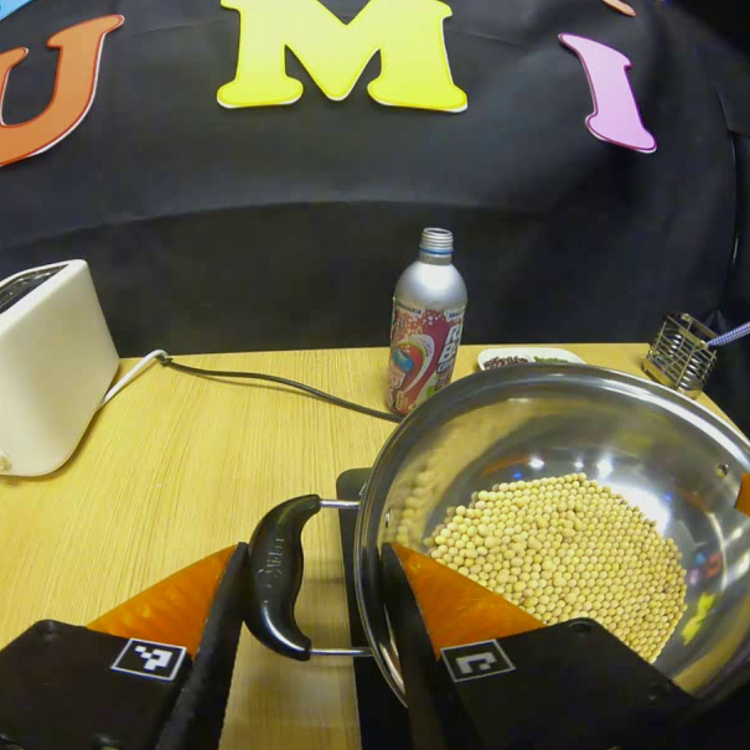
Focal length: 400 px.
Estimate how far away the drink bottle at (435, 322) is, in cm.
32.7
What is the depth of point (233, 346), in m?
0.577
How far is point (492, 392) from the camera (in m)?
0.215
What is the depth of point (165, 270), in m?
0.496
